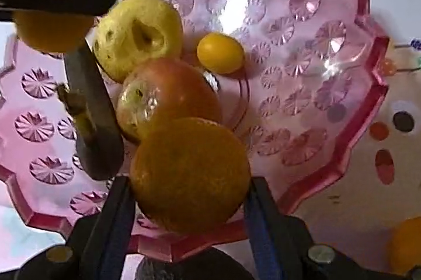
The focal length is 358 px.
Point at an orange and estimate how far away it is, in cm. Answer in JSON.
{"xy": [191, 173], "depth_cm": 10.7}
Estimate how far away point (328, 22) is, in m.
0.232
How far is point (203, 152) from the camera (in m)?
0.110
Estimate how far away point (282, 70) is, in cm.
25.7
